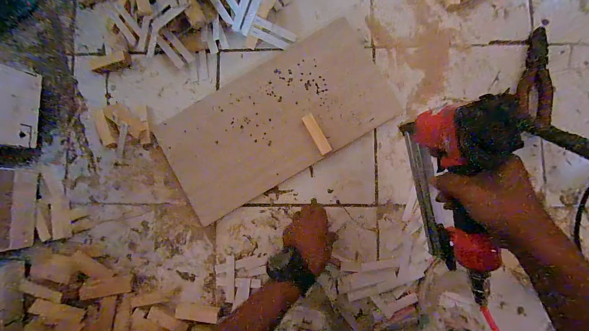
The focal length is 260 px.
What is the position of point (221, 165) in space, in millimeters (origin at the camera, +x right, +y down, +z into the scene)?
(-134, 0, 475)

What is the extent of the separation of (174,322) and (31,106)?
0.46 m

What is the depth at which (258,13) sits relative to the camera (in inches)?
18.08

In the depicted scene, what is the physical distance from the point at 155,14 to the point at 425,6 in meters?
0.49

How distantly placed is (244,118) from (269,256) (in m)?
0.26

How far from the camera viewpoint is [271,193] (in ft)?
1.56

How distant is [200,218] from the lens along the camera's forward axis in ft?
1.57

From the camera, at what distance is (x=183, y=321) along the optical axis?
1.486 feet

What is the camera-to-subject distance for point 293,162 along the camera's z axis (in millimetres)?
473

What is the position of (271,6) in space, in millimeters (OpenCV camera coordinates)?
(-40, -286, 462)

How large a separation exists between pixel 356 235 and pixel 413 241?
9.9cm

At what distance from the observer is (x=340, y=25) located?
489 millimetres

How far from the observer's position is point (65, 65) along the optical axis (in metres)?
0.50

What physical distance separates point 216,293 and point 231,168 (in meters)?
0.23

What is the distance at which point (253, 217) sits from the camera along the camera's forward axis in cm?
47.6

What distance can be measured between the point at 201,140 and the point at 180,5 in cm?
22.3

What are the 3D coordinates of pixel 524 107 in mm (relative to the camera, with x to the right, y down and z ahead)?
(408, -104, 457)

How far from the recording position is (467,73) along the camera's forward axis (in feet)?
1.56
